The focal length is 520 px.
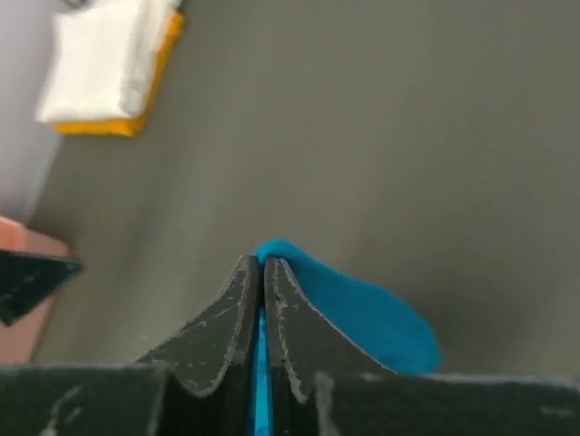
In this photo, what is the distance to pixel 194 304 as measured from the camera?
0.602 metres

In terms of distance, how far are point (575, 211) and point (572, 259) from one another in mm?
41

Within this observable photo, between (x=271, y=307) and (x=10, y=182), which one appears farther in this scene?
(x=10, y=182)

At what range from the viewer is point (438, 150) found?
20.01 inches

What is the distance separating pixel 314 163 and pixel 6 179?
0.564 meters

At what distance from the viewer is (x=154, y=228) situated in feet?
2.189

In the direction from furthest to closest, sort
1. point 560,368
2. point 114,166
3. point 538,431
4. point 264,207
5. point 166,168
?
1. point 114,166
2. point 166,168
3. point 264,207
4. point 560,368
5. point 538,431

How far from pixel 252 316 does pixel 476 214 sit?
0.414 metres

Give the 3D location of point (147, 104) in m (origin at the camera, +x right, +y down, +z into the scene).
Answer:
(-0.203, -0.161, 0.729)

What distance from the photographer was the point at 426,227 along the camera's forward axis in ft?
1.621

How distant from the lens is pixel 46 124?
0.878m

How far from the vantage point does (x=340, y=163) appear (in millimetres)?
558

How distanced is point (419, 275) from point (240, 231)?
0.694ft

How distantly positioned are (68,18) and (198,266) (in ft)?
1.551

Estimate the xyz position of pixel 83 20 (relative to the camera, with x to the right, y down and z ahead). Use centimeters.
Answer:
(-31.8, -30.3, 77.8)

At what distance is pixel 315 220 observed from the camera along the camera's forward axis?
554 millimetres

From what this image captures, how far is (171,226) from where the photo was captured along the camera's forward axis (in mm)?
652

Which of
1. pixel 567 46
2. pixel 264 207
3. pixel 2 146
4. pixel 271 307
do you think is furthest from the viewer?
pixel 2 146

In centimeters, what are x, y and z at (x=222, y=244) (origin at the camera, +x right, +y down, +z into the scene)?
(-7.9, 3.0, 60.5)

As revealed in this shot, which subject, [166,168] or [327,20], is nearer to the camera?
[327,20]

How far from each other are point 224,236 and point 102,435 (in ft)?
1.904

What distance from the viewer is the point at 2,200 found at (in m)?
0.848
